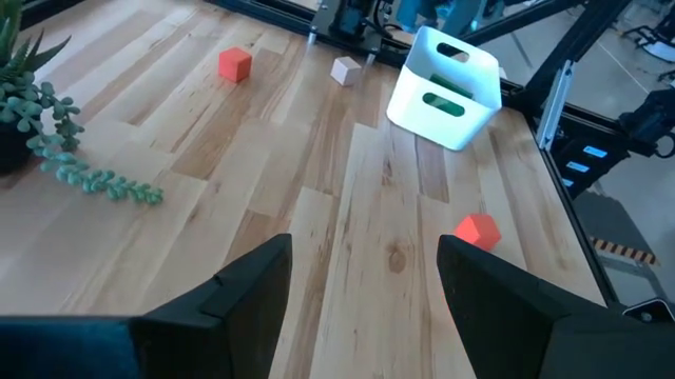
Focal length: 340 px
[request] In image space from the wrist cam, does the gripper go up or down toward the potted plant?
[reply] Up in the wrist-cam view.
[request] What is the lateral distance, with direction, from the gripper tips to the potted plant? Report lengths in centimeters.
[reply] It comes to 24.8 cm to the left.
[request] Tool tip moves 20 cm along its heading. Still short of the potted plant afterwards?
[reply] No.
